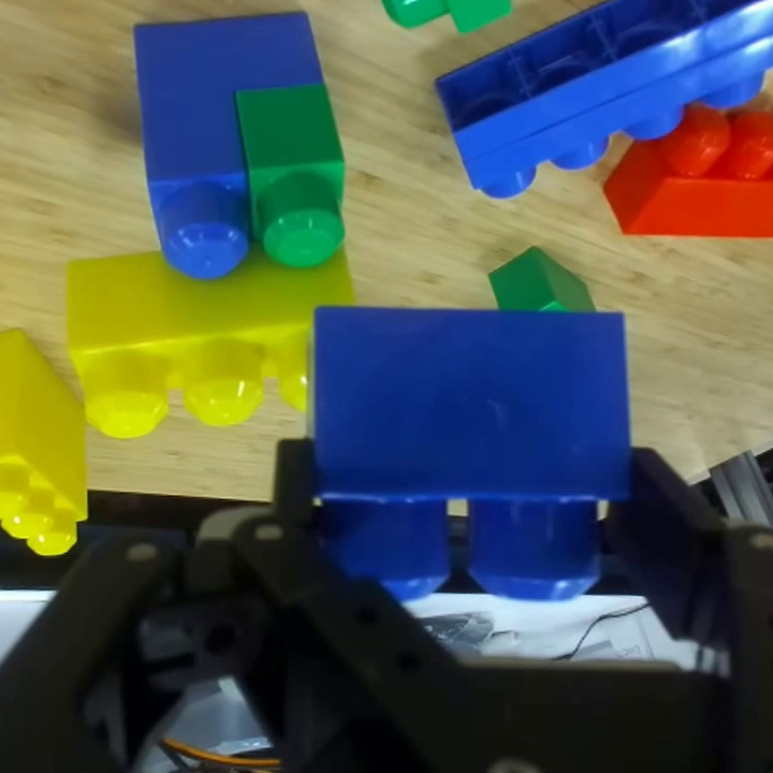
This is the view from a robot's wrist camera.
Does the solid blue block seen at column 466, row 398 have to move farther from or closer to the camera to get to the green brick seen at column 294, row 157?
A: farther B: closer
A: farther
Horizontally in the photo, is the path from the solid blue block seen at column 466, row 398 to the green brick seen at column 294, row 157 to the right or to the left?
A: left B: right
A: left
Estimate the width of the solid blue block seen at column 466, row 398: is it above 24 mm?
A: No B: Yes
B: Yes
